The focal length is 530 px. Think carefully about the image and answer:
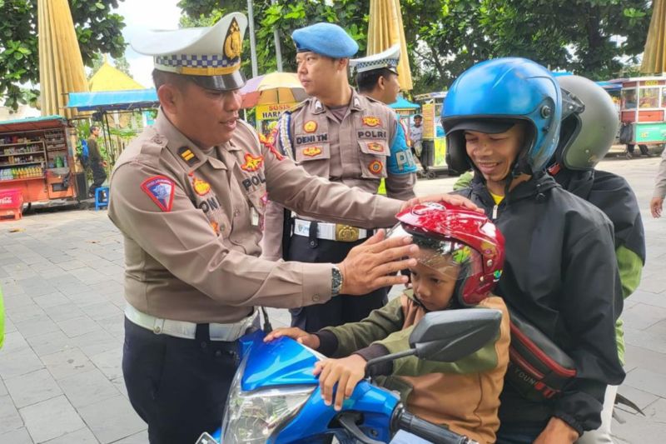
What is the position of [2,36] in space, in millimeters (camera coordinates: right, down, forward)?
(-8206, -4604, 13086)

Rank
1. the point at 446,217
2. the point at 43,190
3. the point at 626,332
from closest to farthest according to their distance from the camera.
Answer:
the point at 446,217, the point at 626,332, the point at 43,190

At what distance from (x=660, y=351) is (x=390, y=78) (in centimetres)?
267

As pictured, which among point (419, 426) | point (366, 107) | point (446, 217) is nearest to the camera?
point (419, 426)

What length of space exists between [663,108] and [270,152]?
18.4 metres

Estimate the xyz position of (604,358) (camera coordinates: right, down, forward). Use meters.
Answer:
(0.74, 0.37, 1.44)

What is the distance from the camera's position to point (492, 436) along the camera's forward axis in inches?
54.8

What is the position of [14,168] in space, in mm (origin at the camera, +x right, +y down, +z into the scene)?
(-7887, -1320, 13070)

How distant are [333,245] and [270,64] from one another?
40.3 feet

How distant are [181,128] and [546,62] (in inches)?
804

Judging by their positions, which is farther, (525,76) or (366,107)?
(366,107)

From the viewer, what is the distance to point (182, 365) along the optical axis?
1.73 m

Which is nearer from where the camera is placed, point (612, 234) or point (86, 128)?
point (612, 234)

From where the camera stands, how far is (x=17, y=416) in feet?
10.9

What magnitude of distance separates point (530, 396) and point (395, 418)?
559mm

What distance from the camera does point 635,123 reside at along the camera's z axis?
16.6 metres

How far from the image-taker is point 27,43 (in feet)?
44.3

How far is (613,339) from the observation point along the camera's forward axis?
4.72 feet

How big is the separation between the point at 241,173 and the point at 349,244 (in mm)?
1018

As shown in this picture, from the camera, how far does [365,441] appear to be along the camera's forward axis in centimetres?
115

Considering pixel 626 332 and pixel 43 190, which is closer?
pixel 626 332

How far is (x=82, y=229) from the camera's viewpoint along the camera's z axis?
10188 mm

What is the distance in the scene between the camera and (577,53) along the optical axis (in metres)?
19.5
